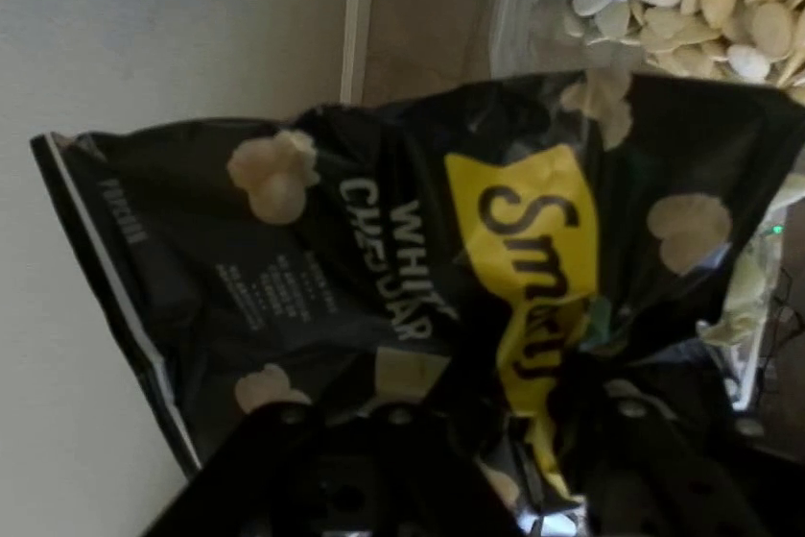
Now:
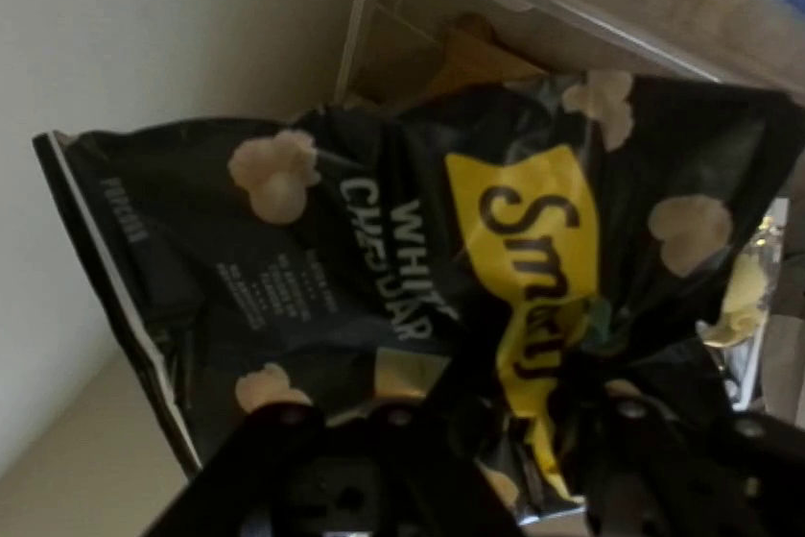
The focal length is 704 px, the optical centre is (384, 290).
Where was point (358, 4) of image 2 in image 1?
hidden
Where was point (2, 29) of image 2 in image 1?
[29, 253]
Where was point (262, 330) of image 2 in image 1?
moved
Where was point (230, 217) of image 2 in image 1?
moved
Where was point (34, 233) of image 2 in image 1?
[66, 445]
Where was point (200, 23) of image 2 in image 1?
hidden
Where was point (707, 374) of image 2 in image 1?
on the gripper
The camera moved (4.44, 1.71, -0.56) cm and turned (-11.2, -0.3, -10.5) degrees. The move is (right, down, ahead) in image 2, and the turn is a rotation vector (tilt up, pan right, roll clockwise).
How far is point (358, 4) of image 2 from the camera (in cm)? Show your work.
Same point in image 1: hidden, so can't triangulate
Estimated depth ≈ 142.0 cm
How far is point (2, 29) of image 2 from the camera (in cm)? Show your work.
Same point in image 1: (29, 253)
Lens distortion: small
With the camera's turn undone = (29, 253) rotated by (11.2, 0.3, 10.5) degrees = (46, 46)
Disparity in x = 46 - 2 = 44 px
Pixels from centre = 46 - 384 = -338 px
Depth = (focal length · move right - pixels from centre · move ahead) / disparity = (704 · 4.44 - (-338) · (-0.56)) / 44 = (3125.76 - 189.28) / 44 = 2936.48 / 44 = 66.7 cm
